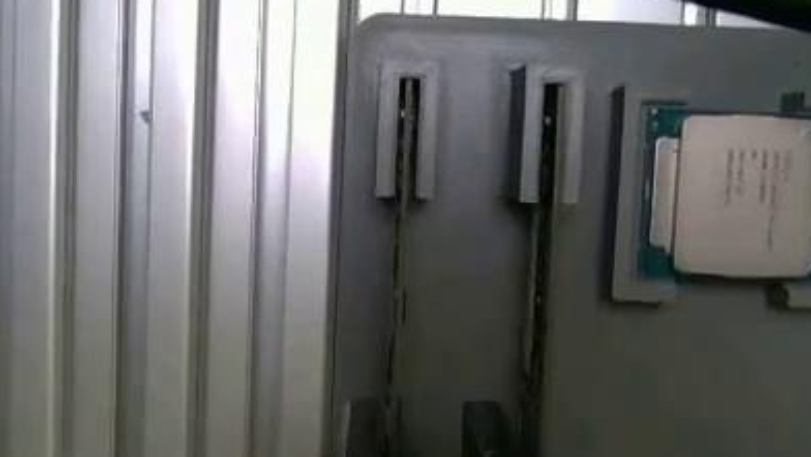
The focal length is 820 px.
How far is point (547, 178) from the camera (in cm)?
20.6
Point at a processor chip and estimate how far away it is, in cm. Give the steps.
Location: (747, 168)
Edges: (750, 278), (755, 117)
Apparent size = √((755 - 750)² + (278 - 117)²) = 161 px
Physical size ≈ 4.2 cm
Depth = focal length · physical size / apparent size = 820 · 4.2 / 161 = 21.4 cm
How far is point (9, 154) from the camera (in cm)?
23.6
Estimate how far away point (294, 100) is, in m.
0.233
